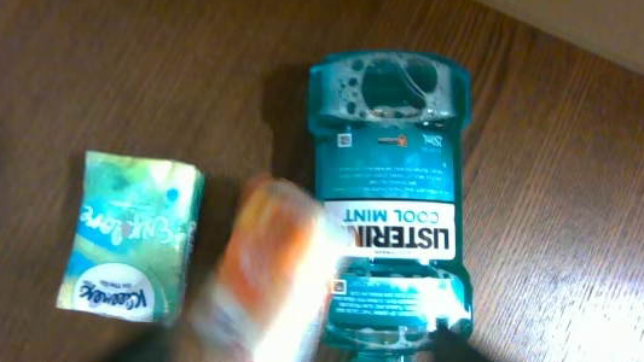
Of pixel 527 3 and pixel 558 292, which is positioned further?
pixel 527 3

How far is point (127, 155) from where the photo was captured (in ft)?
0.686

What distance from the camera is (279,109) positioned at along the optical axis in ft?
0.716

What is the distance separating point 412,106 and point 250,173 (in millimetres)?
90

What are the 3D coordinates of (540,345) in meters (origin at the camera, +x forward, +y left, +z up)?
(0.200, -0.109, -0.083)

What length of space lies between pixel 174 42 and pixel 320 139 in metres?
0.109

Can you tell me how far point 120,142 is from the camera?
210 millimetres

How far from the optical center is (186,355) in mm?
190

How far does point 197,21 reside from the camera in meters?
0.226

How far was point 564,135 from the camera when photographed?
22.3 centimetres

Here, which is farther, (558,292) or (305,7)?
(305,7)

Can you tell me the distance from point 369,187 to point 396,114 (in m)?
0.036

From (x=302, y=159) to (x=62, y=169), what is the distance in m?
0.132

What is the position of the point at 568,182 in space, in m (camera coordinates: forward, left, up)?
(0.218, -0.132, -0.001)

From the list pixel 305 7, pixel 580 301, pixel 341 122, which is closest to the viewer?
pixel 341 122

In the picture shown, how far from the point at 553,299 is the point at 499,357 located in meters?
0.041

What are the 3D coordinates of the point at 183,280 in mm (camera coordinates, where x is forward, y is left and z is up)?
(187, 68, -49)

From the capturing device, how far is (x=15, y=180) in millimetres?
202

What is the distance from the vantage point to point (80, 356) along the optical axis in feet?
0.613

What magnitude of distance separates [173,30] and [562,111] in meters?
0.225

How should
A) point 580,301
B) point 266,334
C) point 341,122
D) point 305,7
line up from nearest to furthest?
point 266,334
point 341,122
point 580,301
point 305,7

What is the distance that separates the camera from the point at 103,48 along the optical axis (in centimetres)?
22.0

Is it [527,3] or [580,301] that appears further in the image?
[527,3]
